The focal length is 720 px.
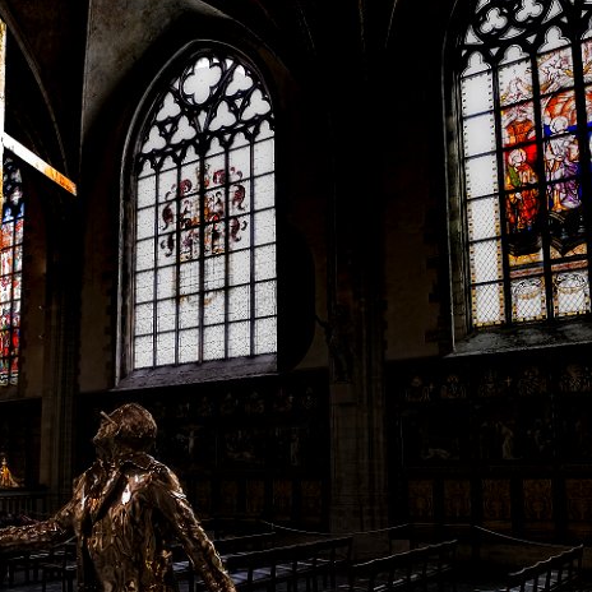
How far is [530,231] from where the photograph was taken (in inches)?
501

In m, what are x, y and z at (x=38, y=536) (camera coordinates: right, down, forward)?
(-1.02, 0.95, 2.72)

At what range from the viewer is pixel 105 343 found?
16.4 meters

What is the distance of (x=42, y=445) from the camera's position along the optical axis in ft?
52.9

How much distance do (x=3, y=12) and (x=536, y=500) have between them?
48.1 ft

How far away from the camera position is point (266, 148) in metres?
15.9

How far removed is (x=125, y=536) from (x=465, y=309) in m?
10.9

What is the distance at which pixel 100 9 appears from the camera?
54.9 feet

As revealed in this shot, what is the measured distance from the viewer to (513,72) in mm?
13638

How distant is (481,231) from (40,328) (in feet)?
35.2

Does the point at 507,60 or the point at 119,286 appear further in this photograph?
the point at 119,286

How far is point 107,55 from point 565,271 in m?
11.4

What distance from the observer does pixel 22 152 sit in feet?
13.3

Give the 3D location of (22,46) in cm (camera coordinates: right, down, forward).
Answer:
(-622, -559, 1668)

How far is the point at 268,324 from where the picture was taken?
49.1 ft

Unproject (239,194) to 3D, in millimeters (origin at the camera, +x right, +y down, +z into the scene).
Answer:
(-1261, -2149, 15951)

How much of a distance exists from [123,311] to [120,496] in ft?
47.0

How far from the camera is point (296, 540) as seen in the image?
12269mm

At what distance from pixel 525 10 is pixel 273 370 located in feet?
25.7
